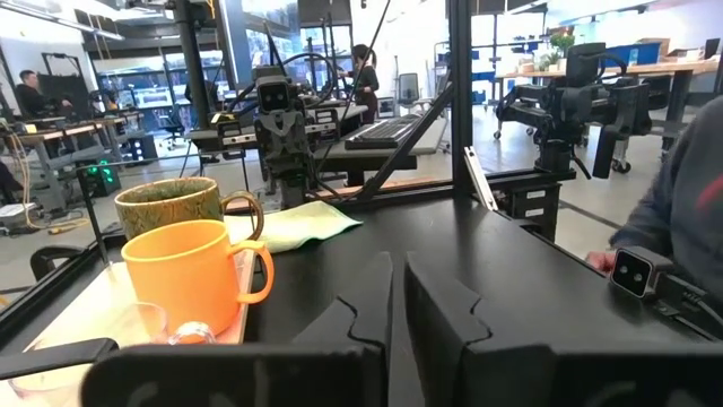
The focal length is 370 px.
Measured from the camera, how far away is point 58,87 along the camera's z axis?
3588 mm

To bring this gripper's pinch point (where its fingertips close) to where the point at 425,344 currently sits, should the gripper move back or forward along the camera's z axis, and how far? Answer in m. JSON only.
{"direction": "back", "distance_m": 0.029}

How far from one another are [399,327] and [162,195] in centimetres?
29.1

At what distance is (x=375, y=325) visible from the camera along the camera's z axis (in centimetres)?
6.3

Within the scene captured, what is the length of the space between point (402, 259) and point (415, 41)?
4.36 m

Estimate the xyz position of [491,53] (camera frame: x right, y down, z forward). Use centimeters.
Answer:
(151.4, -181.7, 432.7)

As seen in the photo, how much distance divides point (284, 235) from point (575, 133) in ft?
2.02

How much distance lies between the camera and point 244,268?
0.44 m

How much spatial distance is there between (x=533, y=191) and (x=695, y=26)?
385.6cm

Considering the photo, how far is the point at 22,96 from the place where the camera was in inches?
131.38

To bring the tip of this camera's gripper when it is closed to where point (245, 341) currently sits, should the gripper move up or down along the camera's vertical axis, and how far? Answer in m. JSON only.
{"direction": "down", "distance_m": 0.121}

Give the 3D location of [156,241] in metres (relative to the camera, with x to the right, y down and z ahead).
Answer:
(-0.186, 0.031, 0.324)

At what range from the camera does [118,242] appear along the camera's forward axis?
636 millimetres

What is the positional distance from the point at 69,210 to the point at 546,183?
4.17m

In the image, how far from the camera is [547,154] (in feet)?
2.53

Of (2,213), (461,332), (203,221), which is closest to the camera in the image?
(461,332)

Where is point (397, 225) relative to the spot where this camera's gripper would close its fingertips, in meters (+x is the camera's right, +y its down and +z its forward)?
(0.045, 0.013, 0.512)

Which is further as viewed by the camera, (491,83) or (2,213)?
(491,83)

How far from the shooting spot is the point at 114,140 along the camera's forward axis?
3846 mm

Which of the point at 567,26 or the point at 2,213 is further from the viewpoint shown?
the point at 567,26

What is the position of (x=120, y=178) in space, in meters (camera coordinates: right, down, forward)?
(-2.600, -0.304, 3.863)

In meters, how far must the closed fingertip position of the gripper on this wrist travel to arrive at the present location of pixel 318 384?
0.07

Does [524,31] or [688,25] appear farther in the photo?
[524,31]

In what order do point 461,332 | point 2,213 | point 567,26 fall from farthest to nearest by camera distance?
point 567,26 → point 2,213 → point 461,332

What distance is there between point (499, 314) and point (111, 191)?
434.2cm

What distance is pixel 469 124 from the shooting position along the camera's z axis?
705 mm

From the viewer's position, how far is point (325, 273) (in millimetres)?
496
